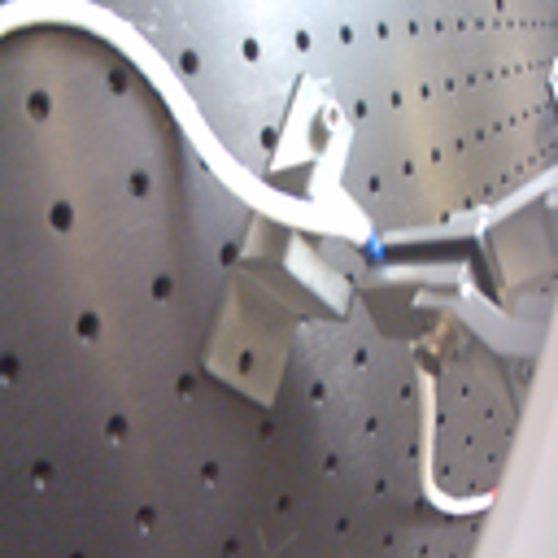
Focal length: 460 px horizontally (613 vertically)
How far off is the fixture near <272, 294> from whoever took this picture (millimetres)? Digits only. 151
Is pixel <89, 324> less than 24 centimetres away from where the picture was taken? yes
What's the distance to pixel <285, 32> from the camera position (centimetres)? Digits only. 15.8
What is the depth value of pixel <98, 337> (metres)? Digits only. 0.121
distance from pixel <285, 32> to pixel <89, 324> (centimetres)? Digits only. 10.2
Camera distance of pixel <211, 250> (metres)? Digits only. 0.142
